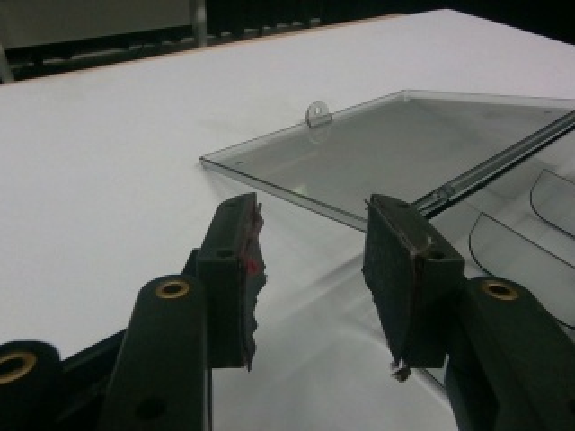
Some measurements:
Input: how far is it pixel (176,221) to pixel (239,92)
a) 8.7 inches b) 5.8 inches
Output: b
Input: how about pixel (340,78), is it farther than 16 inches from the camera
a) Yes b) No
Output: b
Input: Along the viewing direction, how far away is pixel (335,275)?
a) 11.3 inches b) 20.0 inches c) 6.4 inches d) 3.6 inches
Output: c
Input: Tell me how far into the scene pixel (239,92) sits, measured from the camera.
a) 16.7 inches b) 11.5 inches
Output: b
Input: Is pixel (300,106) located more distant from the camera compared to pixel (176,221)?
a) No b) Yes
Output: b
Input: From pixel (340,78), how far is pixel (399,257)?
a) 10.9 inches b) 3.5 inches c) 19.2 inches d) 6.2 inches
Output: a
